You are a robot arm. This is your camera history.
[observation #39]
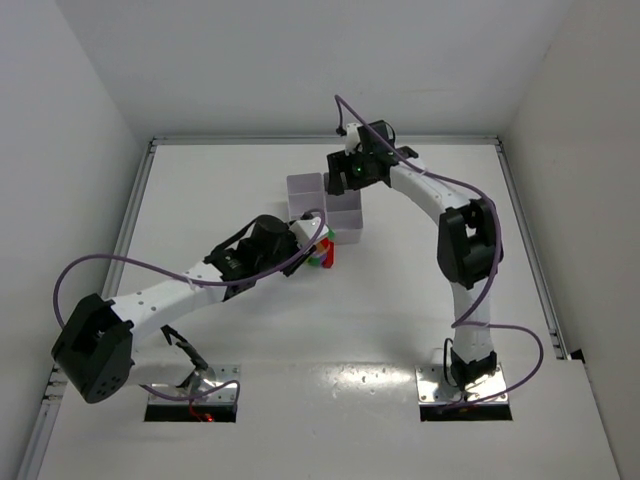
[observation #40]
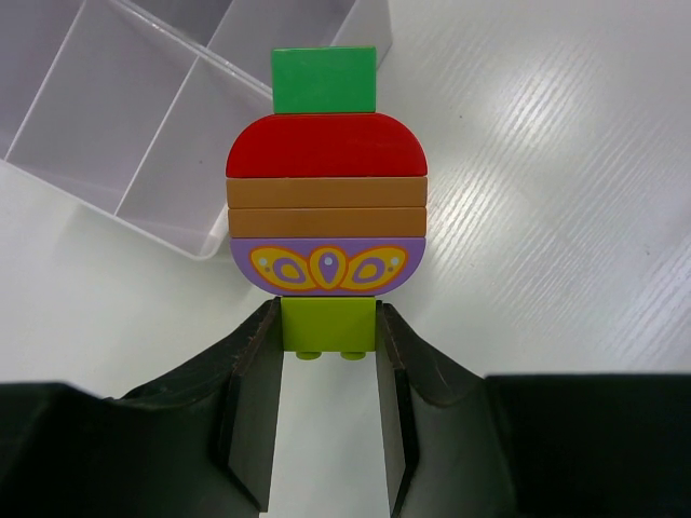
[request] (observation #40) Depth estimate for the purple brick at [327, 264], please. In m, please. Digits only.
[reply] 0.136
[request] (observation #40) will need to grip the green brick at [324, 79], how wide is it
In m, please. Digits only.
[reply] 0.019
